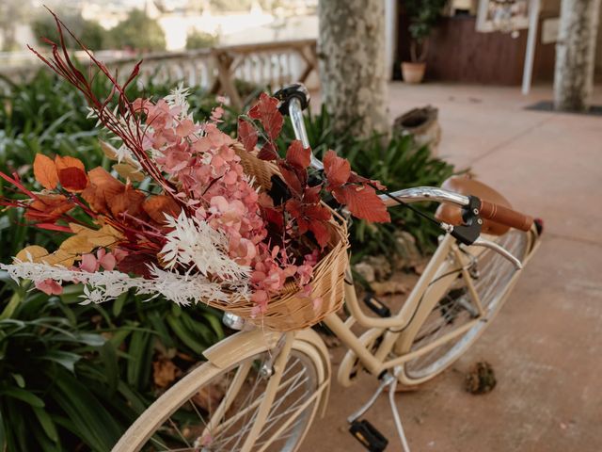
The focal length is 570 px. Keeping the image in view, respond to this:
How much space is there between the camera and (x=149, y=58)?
6.57 meters

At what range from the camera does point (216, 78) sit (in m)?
6.06

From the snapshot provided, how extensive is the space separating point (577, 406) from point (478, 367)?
39 cm

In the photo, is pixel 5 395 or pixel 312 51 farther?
pixel 312 51

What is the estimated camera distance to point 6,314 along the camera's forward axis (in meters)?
2.03

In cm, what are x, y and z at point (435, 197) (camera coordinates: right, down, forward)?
(31, -7, 129)

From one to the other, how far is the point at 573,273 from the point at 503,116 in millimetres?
4300

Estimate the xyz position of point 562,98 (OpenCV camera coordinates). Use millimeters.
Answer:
(3263, -1593, 7066)

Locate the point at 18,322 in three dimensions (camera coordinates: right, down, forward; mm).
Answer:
(-960, 327, 1920)

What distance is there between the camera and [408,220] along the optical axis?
3.42 meters

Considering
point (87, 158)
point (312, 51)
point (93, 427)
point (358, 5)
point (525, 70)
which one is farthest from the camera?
point (525, 70)

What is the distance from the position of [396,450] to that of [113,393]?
1035 millimetres

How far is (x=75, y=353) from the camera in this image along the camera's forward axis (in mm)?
2041

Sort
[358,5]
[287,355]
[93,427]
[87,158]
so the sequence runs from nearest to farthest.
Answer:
1. [287,355]
2. [93,427]
3. [87,158]
4. [358,5]

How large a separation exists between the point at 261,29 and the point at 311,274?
42.5 feet

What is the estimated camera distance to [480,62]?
9406mm

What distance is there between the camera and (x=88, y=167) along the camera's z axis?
297 centimetres

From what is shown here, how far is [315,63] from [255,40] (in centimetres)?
615

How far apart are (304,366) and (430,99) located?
711cm

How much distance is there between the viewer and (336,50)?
3.74 m

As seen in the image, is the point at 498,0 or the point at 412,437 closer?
the point at 412,437

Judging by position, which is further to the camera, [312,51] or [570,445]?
[312,51]

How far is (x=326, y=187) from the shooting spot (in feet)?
3.51
